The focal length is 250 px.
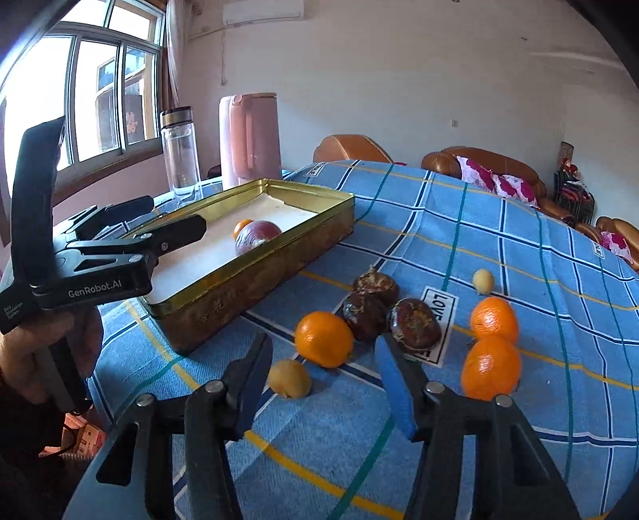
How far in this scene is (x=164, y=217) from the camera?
0.284 metres

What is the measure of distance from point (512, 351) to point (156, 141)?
2367 millimetres

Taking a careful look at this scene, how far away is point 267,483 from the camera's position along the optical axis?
95mm

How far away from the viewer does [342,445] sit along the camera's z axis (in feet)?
0.382

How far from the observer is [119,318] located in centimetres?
19.0

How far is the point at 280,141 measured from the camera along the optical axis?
2.193 metres

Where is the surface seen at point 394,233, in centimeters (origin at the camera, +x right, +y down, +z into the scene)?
(10.5, -6.1, 34.2)

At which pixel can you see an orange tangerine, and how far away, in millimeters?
(324,339), 149 millimeters

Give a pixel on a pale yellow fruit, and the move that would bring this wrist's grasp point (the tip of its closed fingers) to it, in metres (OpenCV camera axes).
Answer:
(290, 378), offset (-0.020, 0.025, 0.006)

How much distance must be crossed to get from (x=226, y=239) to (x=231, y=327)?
0.519 feet

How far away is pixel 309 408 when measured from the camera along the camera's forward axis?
0.137 meters

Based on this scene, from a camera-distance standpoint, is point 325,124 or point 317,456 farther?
point 325,124

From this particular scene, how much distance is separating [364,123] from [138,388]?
2659 mm

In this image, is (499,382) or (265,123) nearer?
(499,382)

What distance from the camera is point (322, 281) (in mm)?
246

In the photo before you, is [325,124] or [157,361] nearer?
[157,361]

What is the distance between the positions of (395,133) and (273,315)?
2.661 m

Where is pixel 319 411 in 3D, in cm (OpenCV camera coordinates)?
(-0.2, 8.4, 13.5)

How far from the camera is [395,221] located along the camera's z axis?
0.369m

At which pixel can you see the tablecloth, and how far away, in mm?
[499,248], 300 mm
